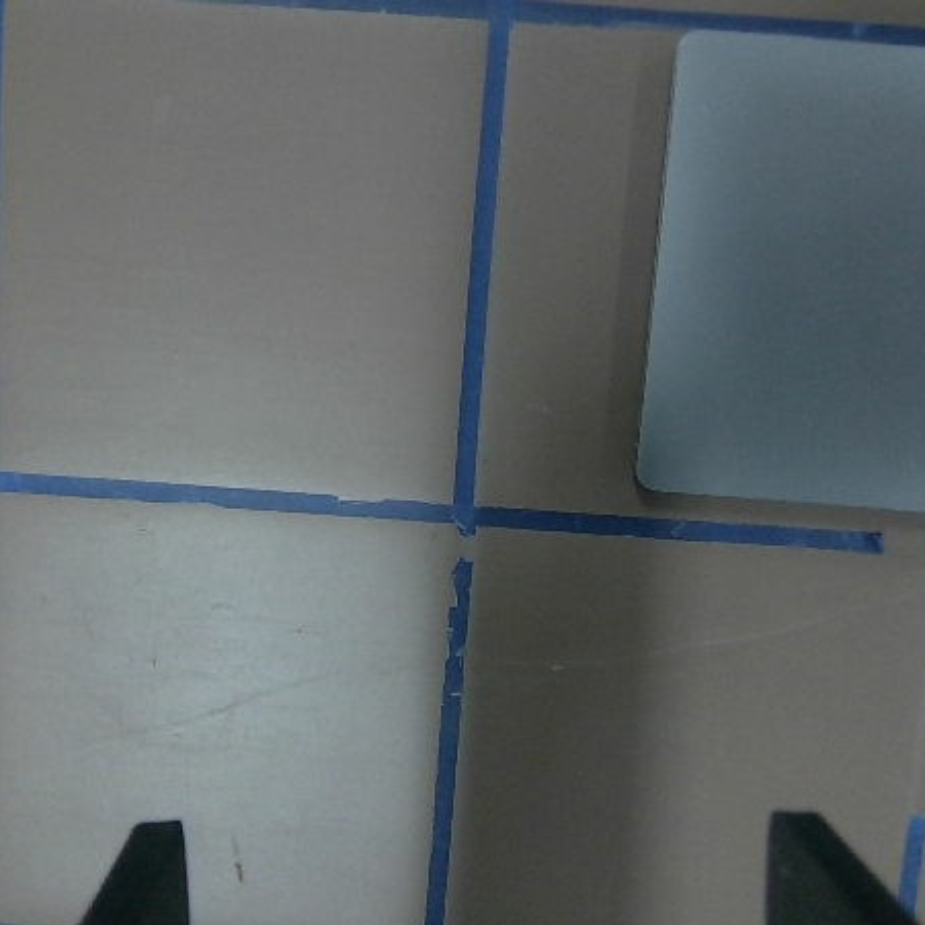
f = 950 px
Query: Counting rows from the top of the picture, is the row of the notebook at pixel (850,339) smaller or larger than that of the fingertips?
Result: smaller
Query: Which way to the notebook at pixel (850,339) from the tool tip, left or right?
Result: right
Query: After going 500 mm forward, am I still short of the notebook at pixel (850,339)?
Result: no
